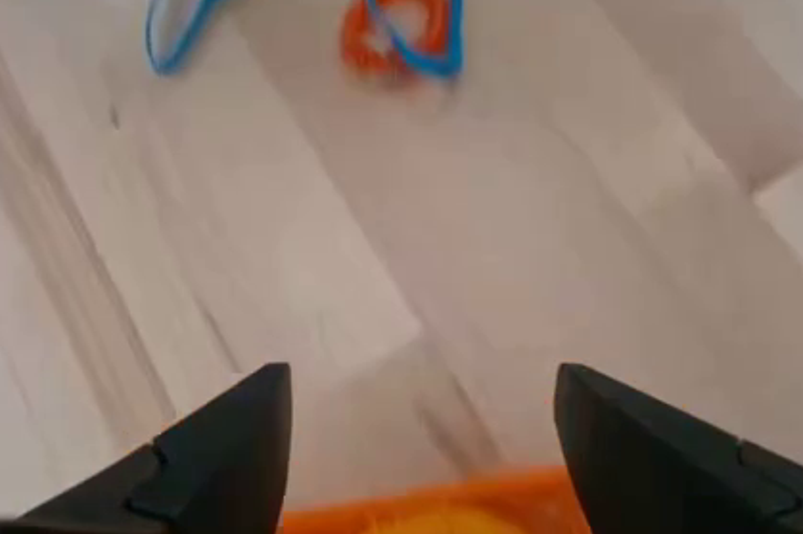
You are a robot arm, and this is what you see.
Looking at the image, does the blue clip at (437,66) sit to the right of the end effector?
yep

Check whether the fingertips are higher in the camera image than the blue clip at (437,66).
nope

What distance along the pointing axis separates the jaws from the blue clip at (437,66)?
around 0.185 meters

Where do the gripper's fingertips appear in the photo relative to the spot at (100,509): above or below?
above

